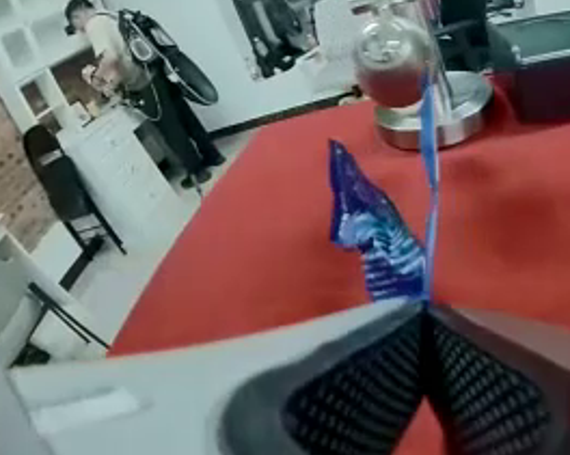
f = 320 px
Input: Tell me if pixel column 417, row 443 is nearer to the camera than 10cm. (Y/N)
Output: N
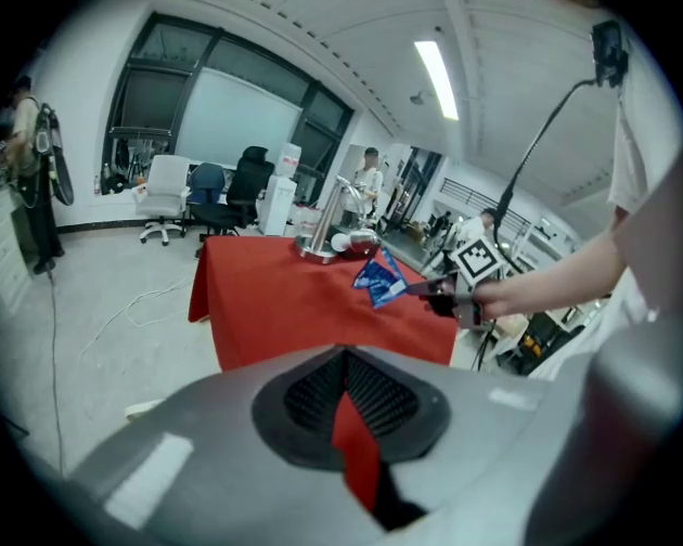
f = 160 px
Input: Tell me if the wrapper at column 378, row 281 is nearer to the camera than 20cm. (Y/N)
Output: N
